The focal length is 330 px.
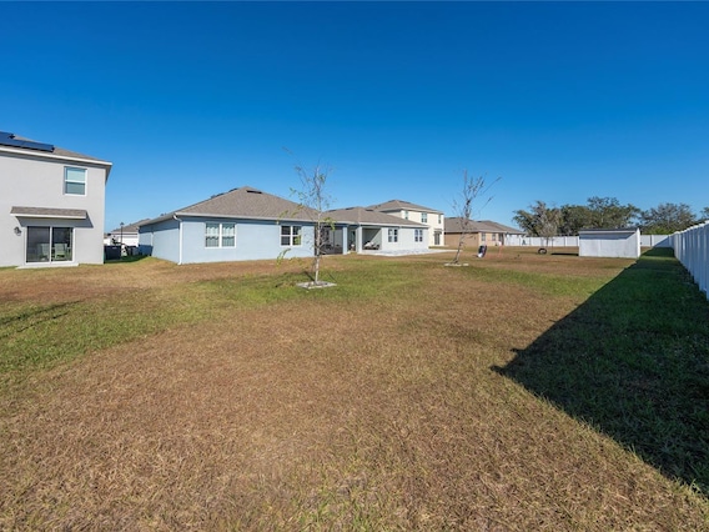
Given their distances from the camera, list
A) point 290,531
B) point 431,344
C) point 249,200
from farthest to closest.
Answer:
1. point 249,200
2. point 431,344
3. point 290,531

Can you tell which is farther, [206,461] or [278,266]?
[278,266]

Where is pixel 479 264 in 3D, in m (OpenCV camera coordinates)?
(7.11, -0.09, 18.69)

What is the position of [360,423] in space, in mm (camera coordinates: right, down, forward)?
(52, 1377, 2885)

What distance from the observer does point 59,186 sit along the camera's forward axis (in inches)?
612

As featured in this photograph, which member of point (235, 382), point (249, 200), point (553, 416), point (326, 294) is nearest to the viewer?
point (553, 416)

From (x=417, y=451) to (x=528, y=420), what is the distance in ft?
3.61

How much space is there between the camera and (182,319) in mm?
6379

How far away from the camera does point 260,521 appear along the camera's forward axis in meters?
1.92

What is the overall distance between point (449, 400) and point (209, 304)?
6.20 m

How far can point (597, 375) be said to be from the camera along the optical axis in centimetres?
376

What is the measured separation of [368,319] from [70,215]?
16.1 m

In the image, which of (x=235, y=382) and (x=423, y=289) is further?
(x=423, y=289)

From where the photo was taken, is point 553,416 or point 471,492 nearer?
point 471,492

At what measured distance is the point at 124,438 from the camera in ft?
8.80

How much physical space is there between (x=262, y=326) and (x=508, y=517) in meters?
4.79

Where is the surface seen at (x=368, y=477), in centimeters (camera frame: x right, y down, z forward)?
(10, 144, 225)

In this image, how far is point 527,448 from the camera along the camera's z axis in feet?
8.21

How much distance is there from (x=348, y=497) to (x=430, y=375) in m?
2.00

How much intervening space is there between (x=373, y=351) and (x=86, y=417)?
3156mm

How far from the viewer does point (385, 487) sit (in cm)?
216

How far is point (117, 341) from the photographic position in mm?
5069

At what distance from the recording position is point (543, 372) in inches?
152
